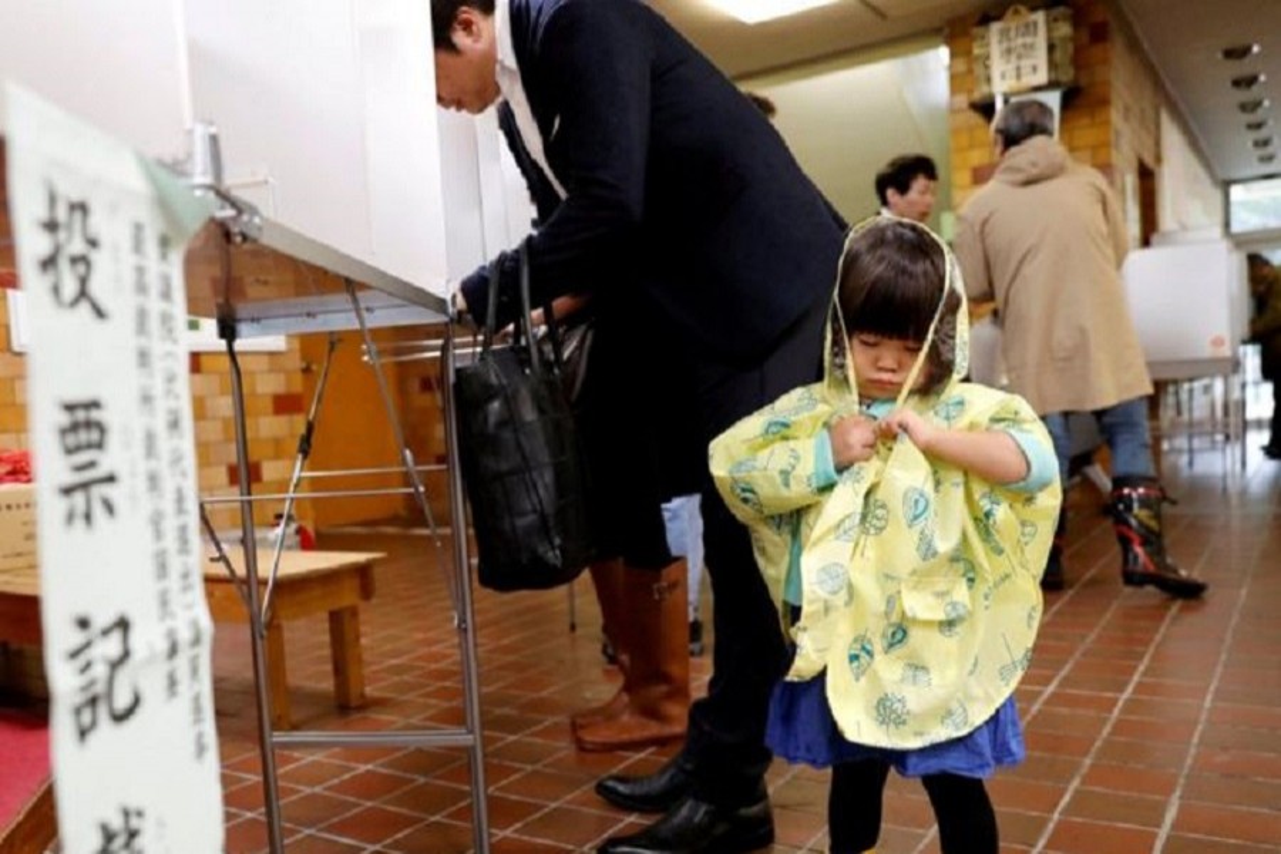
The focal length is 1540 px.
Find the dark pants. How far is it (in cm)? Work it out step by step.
Position in the image: (740, 582)
Edge pixels: (723, 804), (821, 301)
Size in pixels = sqrt((821 - 723)^2 + (804 - 301)^2) = 512 px
Physical size: about 81.3 cm
Distance = focal length * physical size / size in pixels = 1540 * 81.3 / 512 = 244.5 cm
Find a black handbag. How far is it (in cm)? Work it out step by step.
Position in the image: (520, 459)
Edge pixels: (494, 265), (537, 587)
Size in pixels = sqrt((537 - 494)^2 + (587 - 265)^2) = 325 px
Physical size: about 46.3 cm
Distance = focal length * physical size / size in pixels = 1540 * 46.3 / 325 = 219.4 cm
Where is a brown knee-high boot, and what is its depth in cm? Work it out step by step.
Position in the image: (649, 665)
Edge pixels: (634, 746), (669, 564)
Size in pixels = sqrt((669 - 634)^2 + (746 - 564)^2) = 185 px
Physical size: about 37.1 cm
Distance = focal length * physical size / size in pixels = 1540 * 37.1 / 185 = 308.8 cm
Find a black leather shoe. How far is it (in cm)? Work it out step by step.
Position in the image: (649, 787)
Edge pixels: (597, 793), (692, 779)
Size in pixels = sqrt((692 - 597)^2 + (793 - 779)^2) = 96 px
Physical size: about 17.1 cm
Distance = focal length * physical size / size in pixels = 1540 * 17.1 / 96 = 274.3 cm
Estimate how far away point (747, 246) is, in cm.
237.6
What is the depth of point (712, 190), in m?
2.384
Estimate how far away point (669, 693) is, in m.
3.085
